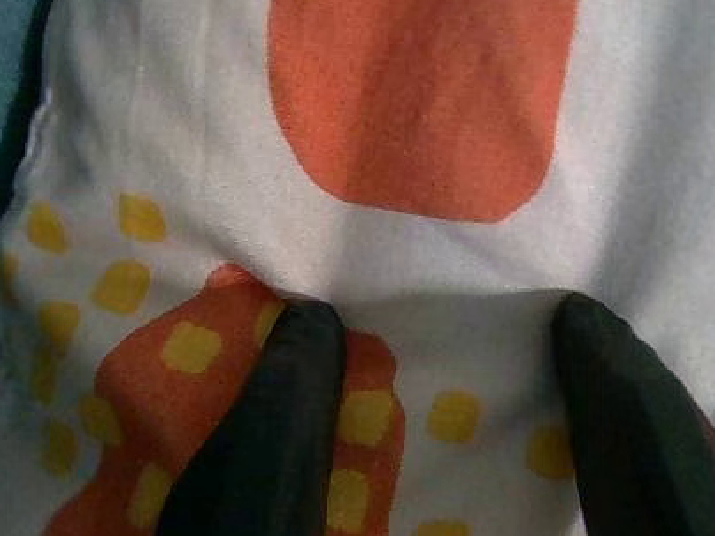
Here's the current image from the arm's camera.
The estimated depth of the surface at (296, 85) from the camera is 4 in.
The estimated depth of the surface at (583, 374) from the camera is 3 in.
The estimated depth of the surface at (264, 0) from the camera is 4 in.
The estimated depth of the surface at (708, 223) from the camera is 4 in.
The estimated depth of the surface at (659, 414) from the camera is 3 in.
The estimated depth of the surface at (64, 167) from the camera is 4 in.
